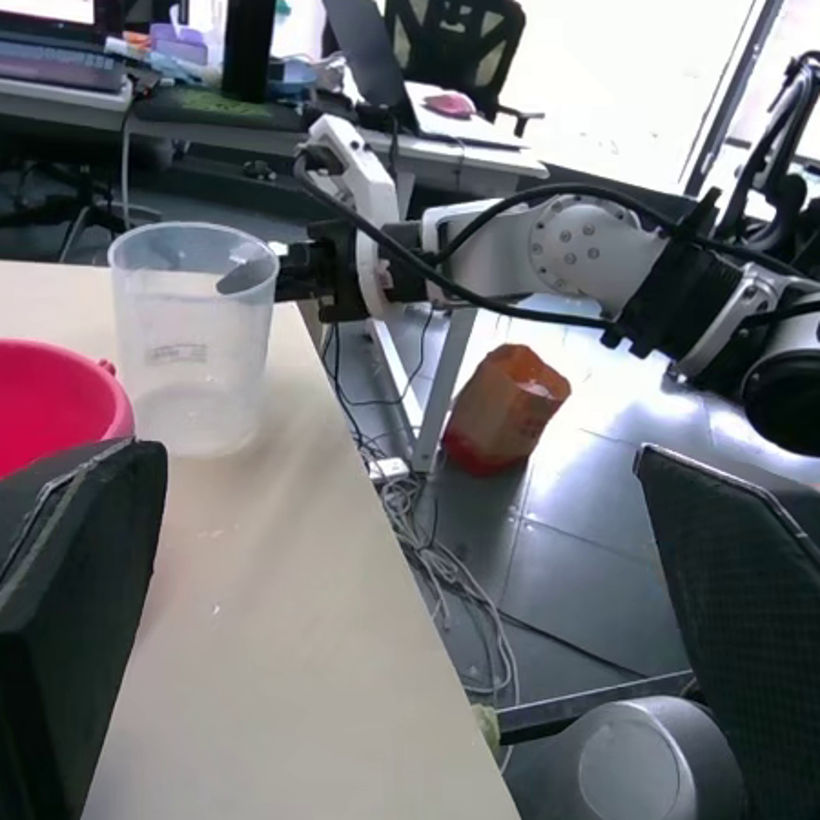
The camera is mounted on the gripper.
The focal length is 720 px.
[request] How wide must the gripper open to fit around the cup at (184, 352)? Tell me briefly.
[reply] roughly 8.0cm
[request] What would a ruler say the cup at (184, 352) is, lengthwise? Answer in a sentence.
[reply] I make the cup at (184, 352) about 13.3cm.
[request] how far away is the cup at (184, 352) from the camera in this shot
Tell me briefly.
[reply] Depth: 38.3cm.
